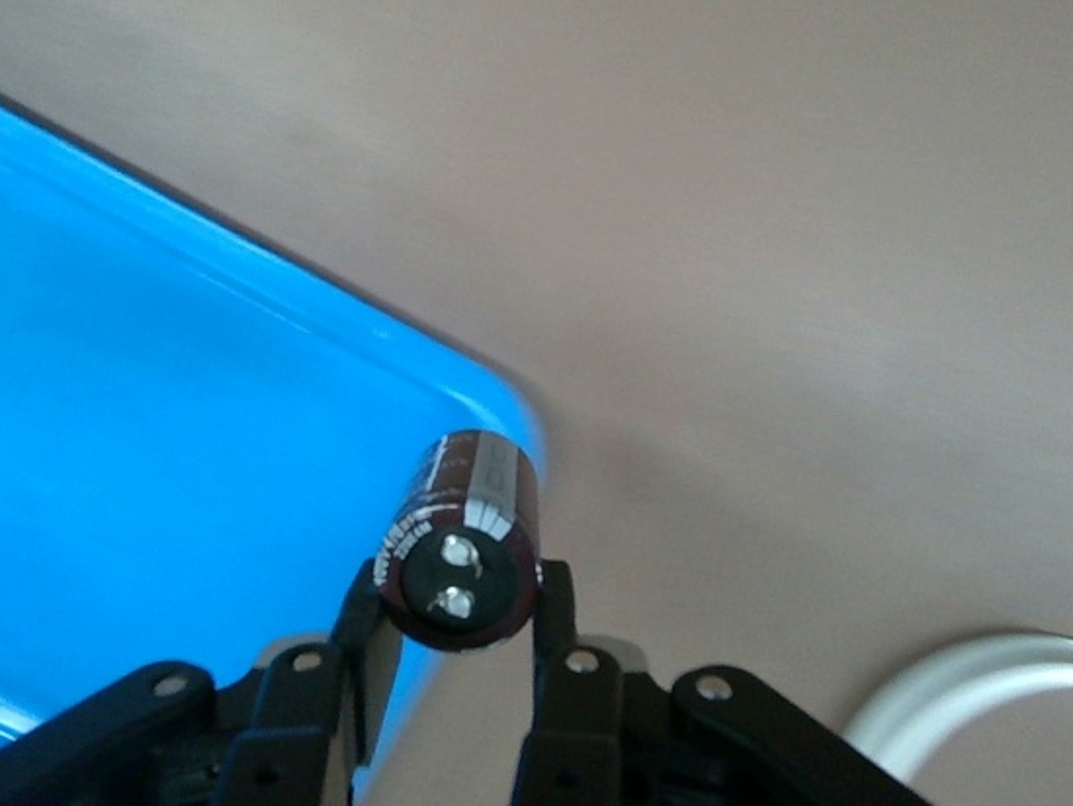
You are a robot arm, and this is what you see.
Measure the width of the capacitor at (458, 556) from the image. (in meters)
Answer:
0.029 m, roughly.
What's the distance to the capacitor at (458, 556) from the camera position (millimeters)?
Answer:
The depth is 139 mm.
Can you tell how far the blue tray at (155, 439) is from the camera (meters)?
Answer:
It's about 0.294 m away.
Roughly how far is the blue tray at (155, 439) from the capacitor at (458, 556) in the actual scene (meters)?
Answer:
It comes to 0.201 m.
